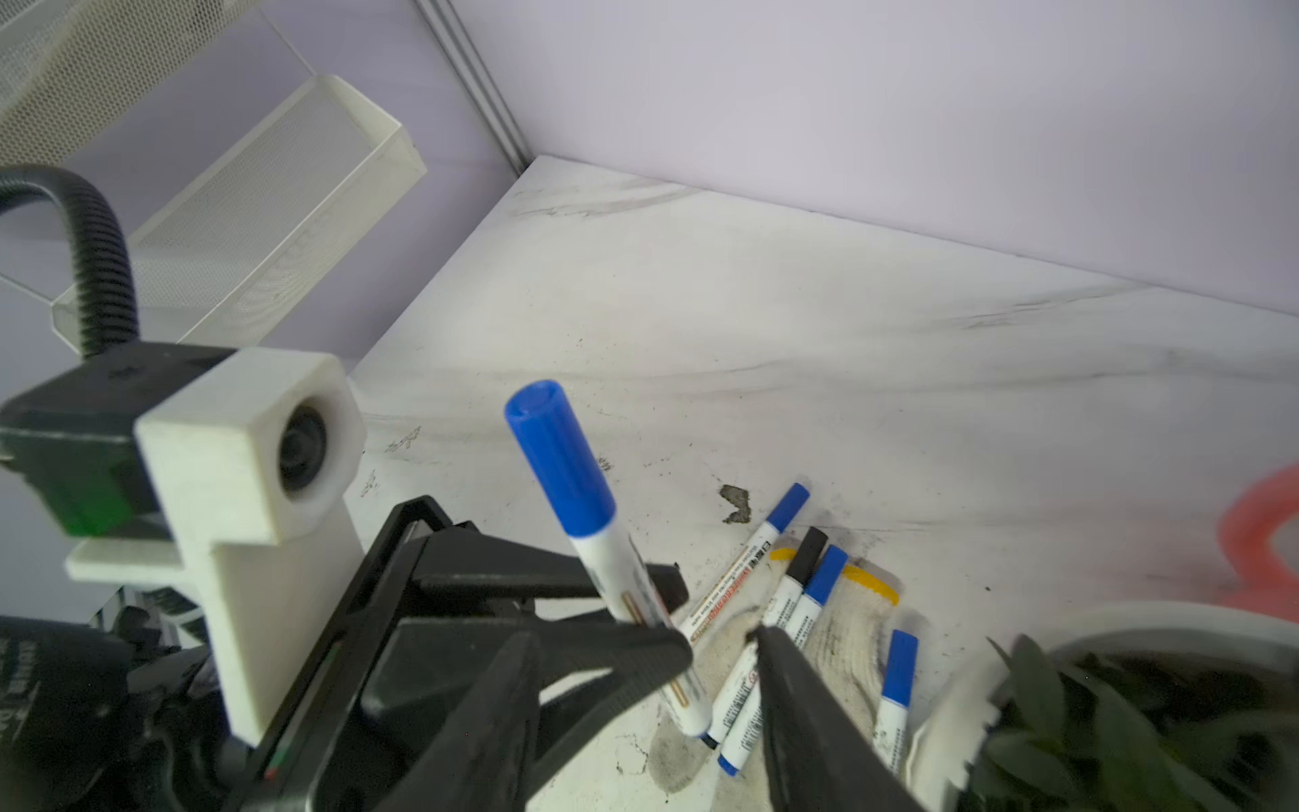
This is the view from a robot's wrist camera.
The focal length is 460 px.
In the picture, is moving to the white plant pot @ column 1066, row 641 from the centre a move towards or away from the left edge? away from
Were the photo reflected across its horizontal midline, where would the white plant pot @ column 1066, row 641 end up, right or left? right
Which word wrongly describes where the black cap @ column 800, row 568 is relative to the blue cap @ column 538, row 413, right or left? left
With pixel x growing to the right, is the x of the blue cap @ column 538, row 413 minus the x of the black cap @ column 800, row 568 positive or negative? negative
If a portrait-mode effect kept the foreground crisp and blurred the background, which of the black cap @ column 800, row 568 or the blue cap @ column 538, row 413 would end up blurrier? the black cap
